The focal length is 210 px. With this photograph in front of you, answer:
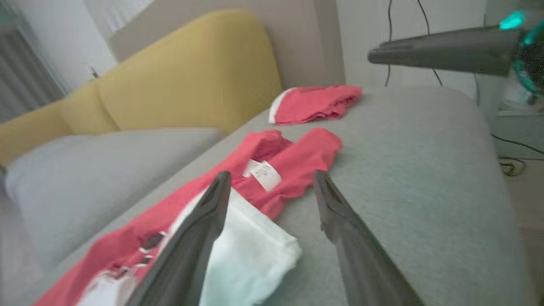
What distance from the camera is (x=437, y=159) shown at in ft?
0.820

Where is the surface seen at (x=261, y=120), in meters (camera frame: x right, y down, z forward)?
(-0.027, -0.105, 0.528)

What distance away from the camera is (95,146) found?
0.932 m

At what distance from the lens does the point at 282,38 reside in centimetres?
79.6

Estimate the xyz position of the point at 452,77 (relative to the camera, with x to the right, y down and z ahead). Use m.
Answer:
(0.677, -0.316, 0.747)

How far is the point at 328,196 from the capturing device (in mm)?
89

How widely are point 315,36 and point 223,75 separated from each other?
1.191 ft

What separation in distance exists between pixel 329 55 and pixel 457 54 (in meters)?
0.775

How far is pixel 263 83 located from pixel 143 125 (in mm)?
752

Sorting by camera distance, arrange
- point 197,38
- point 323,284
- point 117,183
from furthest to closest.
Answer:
point 197,38 > point 117,183 > point 323,284

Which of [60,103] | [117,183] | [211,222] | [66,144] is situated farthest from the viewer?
[60,103]

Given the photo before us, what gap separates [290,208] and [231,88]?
1.837 ft

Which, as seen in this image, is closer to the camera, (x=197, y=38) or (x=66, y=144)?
(x=197, y=38)

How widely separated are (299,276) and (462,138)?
28.9 centimetres

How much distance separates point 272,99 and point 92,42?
164.6 cm

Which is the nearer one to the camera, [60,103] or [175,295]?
[175,295]

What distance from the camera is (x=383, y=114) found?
1.219ft

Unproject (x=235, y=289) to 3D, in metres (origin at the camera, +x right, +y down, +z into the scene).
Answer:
(-0.026, 0.090, 0.145)

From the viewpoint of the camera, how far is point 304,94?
0.451 metres

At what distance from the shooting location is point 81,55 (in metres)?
1.695

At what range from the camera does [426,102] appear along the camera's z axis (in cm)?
38.0

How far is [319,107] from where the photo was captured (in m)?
0.408

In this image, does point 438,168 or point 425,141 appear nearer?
point 438,168
